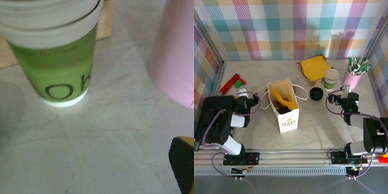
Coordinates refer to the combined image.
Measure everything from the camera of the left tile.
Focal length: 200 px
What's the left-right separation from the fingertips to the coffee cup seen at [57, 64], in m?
left 0.012 metres
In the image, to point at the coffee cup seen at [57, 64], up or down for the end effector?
up
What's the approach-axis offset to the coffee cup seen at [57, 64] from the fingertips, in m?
0.072 metres
